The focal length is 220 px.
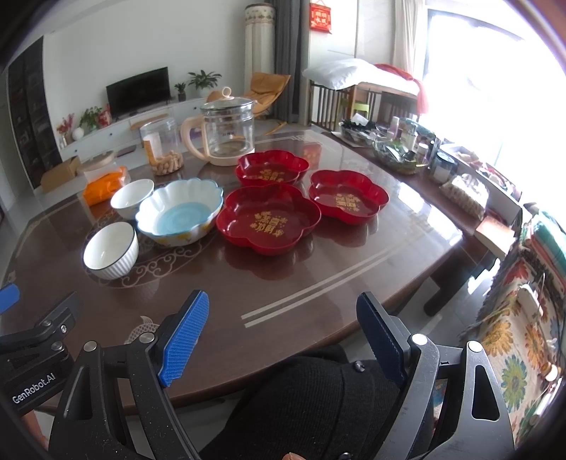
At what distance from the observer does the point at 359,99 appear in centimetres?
216.2

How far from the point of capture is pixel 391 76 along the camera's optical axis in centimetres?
160.2

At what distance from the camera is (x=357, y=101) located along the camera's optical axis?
1.933 meters

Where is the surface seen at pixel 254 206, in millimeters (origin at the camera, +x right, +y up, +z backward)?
(-51, 57, -439)

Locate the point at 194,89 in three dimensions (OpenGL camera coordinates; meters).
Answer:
(-1.127, 1.910, -2.255)

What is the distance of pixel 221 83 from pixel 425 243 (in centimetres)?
305.5

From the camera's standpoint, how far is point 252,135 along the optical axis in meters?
0.580

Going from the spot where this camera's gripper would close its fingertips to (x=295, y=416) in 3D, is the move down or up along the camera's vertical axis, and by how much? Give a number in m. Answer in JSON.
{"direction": "down", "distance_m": 0.130}

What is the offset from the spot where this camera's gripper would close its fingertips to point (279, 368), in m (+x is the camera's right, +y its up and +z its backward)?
(-0.001, -0.121, -0.092)

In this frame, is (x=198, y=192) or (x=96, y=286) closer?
(x=96, y=286)

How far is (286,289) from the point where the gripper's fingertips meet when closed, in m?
0.188

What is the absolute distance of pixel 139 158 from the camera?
1912 mm

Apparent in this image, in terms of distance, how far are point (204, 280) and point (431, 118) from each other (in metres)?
3.489

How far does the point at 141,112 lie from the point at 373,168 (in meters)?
2.893

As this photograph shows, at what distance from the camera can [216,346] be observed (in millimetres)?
246

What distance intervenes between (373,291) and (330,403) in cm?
19.0

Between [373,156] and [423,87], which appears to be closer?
[373,156]

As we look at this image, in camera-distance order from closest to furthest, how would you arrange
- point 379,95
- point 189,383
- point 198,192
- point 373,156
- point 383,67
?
point 189,383 < point 198,192 < point 373,156 < point 383,67 < point 379,95

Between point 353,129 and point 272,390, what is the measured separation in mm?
1043

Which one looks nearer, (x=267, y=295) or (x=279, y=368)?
(x=279, y=368)

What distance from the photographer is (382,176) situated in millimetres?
574

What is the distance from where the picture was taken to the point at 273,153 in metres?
0.563

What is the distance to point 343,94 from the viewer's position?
1892 millimetres

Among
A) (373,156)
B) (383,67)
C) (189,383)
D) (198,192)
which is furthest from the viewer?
(383,67)

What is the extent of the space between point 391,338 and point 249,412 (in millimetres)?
182

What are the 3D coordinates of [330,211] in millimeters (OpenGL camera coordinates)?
(96, 44, -405)

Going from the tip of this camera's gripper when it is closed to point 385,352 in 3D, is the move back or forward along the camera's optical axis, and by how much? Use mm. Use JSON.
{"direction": "back", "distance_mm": 54}
